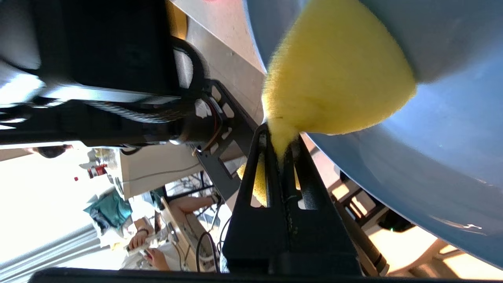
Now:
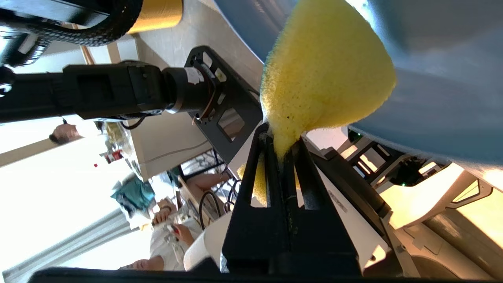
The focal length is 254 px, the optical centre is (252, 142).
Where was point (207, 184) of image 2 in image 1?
[190, 208]
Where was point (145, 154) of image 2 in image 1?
[131, 172]
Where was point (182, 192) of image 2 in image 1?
[163, 215]
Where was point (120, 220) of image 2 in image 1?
[91, 236]
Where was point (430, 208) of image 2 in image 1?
[418, 257]
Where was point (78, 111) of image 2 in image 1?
[82, 138]
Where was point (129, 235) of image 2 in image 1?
[97, 254]
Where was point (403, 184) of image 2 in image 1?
[391, 229]
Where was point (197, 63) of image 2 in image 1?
[205, 96]
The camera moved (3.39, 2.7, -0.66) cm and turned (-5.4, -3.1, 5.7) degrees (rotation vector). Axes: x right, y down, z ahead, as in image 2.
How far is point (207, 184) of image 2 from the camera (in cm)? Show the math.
Match in image 1: (190, 208)
Lens distortion: small
Without the rotation = (190, 208) rotated by (5.4, 3.1, -5.7) degrees = (211, 187)
Disparity in x = 211 − 207 = 4 px, too small to triangulate
Depth by eye ≈ 223.4 cm
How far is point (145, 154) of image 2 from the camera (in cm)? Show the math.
Match in image 1: (131, 172)
Lens distortion: small
Without the rotation = (131, 172) rotated by (5.4, 3.1, -5.7) degrees = (151, 158)
Disparity in x = 151 − 145 = 6 px, too small to triangulate
Depth by eye ≈ 157.7 cm
